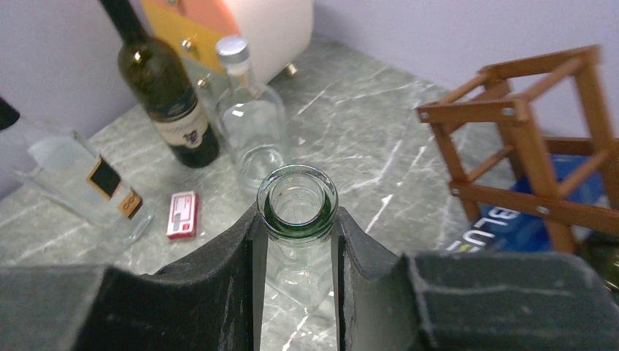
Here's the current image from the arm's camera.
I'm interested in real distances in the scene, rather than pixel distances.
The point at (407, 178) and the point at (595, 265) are twenty-six centimetres apart.
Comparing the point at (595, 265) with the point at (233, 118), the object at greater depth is the point at (233, 118).
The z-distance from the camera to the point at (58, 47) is forty-nine centimetres.
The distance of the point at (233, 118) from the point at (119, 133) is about thirty-two centimetres.
